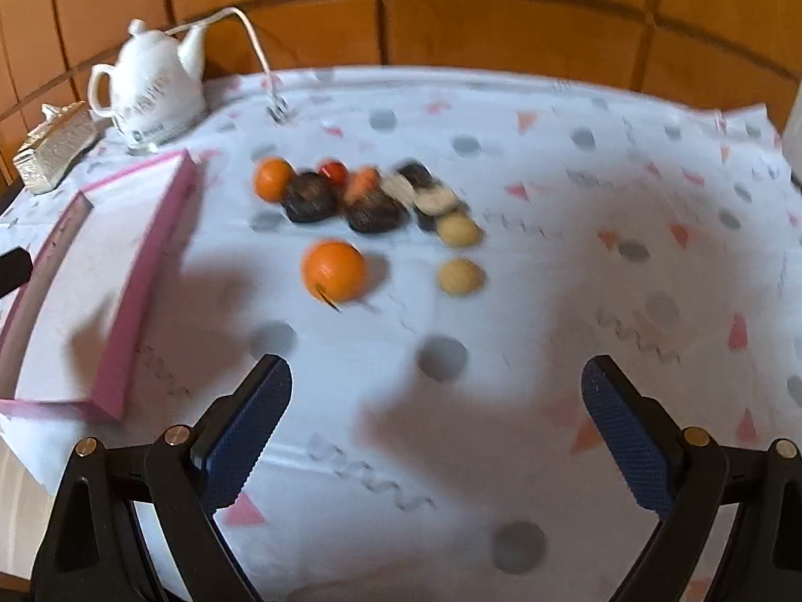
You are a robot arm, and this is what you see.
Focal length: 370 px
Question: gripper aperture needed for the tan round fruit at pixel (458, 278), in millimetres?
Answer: 31 mm

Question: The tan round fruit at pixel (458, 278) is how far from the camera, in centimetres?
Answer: 23.0 cm

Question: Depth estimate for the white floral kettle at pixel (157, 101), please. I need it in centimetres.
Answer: 36.9 cm

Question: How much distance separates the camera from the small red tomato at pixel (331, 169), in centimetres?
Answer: 30.7 cm

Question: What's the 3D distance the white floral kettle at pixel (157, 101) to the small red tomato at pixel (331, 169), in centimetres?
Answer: 32.1 cm

